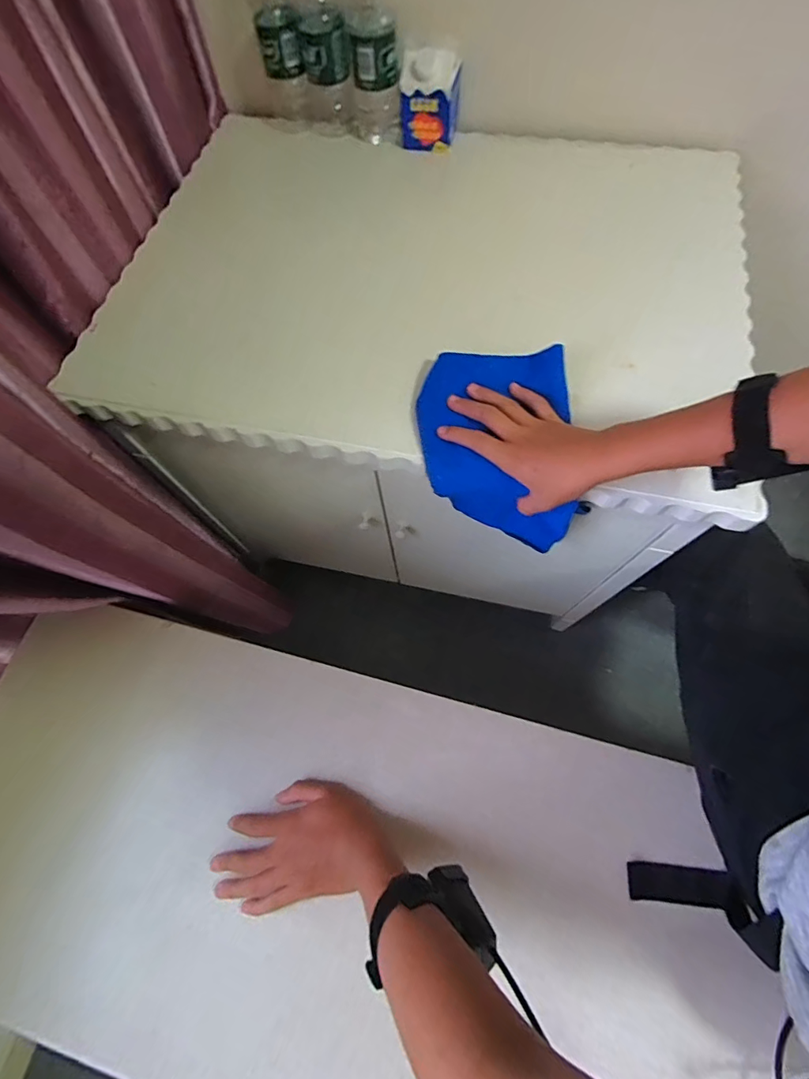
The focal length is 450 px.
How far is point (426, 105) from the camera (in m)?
0.61
